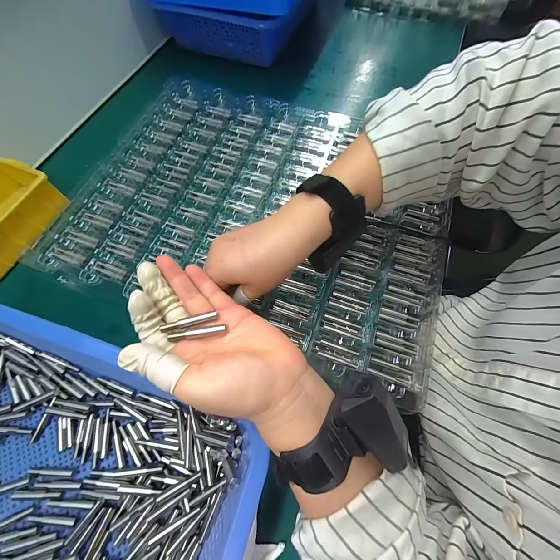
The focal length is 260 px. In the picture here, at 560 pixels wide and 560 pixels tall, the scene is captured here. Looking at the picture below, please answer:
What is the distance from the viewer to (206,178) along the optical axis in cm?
39.2

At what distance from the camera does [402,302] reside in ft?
1.00

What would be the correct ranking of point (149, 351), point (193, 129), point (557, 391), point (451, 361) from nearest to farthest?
point (149, 351), point (557, 391), point (451, 361), point (193, 129)

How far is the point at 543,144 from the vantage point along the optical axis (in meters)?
0.20

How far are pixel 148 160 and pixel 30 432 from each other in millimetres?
370

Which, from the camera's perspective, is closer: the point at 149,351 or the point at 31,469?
the point at 149,351

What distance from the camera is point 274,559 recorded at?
0.22m

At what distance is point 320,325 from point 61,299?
1.232 feet

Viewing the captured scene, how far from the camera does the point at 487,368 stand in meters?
0.27

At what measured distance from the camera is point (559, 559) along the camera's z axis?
5.87 inches

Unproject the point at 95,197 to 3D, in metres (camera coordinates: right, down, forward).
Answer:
(-0.260, -0.117, 0.369)

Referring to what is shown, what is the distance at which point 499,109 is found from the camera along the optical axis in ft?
0.66

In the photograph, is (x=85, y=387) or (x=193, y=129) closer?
(x=85, y=387)

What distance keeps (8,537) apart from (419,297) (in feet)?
1.50

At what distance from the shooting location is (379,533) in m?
0.17

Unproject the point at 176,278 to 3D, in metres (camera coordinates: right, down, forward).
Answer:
(-0.084, -0.001, 0.213)

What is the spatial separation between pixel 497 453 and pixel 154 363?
264mm

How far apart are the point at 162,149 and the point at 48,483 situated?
432mm

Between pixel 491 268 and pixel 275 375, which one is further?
pixel 491 268

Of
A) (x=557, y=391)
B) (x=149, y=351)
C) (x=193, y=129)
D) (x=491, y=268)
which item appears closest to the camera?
(x=149, y=351)

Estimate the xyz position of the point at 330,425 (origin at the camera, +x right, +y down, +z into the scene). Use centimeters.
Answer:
(3.5, 10.1, 18.1)

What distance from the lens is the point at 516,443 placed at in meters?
0.21

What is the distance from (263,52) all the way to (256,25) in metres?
0.05
